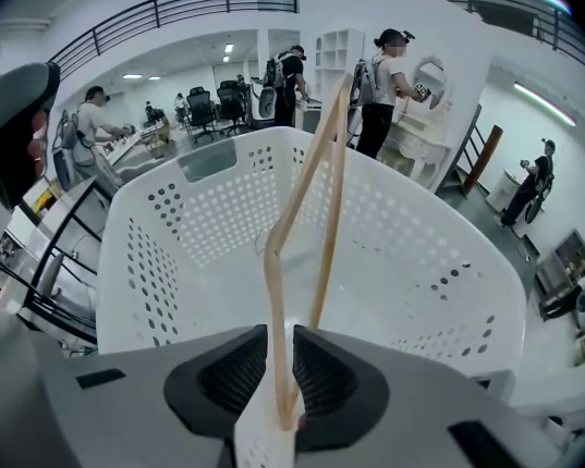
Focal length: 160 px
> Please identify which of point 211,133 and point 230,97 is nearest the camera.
point 230,97
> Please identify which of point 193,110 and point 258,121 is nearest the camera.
point 193,110
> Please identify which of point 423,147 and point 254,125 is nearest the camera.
point 423,147
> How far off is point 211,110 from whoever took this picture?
2.78 meters
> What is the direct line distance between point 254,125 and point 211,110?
0.99 meters
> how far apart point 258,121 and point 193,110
1.40 meters
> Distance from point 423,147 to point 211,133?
3.94 meters
